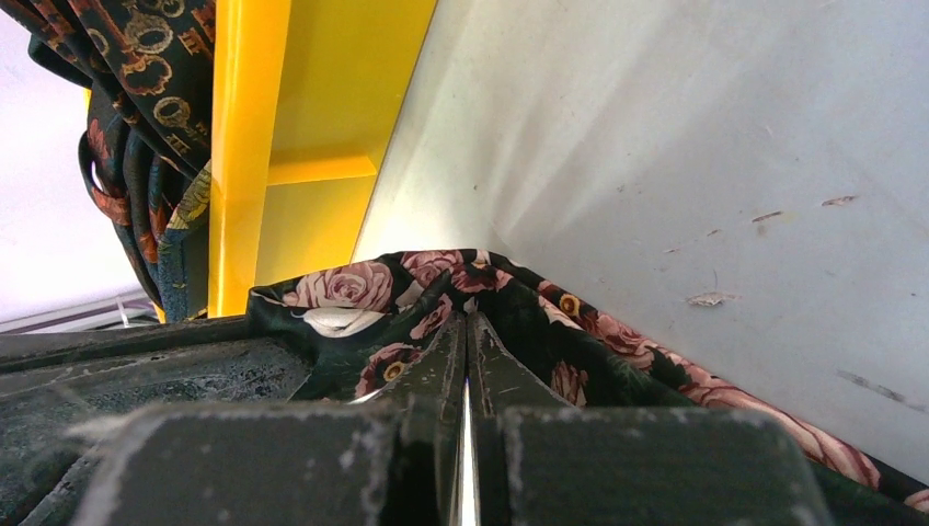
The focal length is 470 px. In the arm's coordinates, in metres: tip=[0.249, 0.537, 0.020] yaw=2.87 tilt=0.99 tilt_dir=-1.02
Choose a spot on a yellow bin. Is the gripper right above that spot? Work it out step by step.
Yellow bin: pixel (314, 55)
Spot straight below the gripper: (466, 320)
Error right in the image ≈ -0.018 m
Error up in the image ≈ 0.076 m
Image right, in the arm's axes = (cos(yaw), sin(yaw)) = (cos(2.87), sin(2.87)) = (-0.963, 0.268)
Image up, in the arm's axes = (-sin(yaw), cos(yaw)) = (-0.268, -0.963)
Move = error right × image right + error up × image up = -0.018 × (-0.963, 0.268) + 0.076 × (-0.268, -0.963) = (-0.003, -0.078) m
New position = tip + move = (0.249, 0.537) + (-0.003, -0.078) = (0.246, 0.459) m
Length of the move = √((-0.003)² + (-0.078)²) = 0.078 m
Lined up (within 0.02 m)? 0.078 ≥ 0.02, so no
